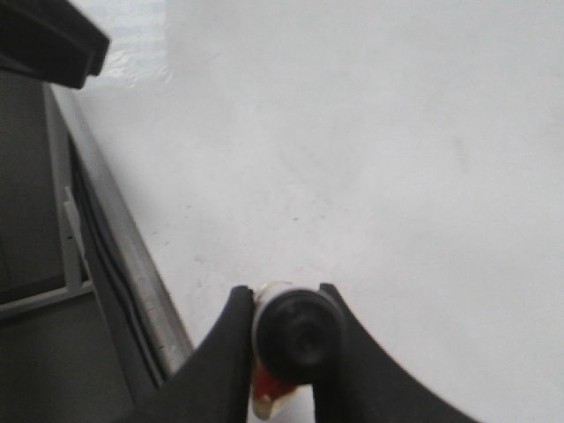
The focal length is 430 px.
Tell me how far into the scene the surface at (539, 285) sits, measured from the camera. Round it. 19 centimeters
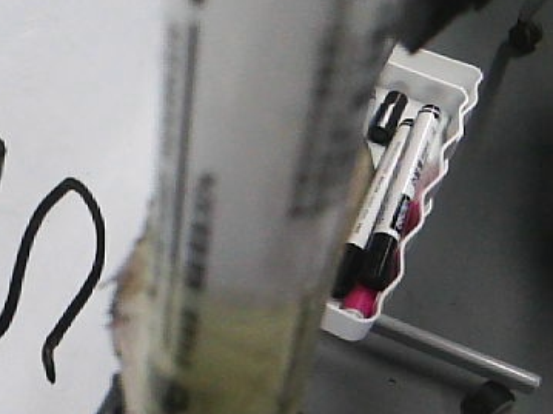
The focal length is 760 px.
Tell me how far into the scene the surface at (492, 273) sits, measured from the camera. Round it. 128 centimeters
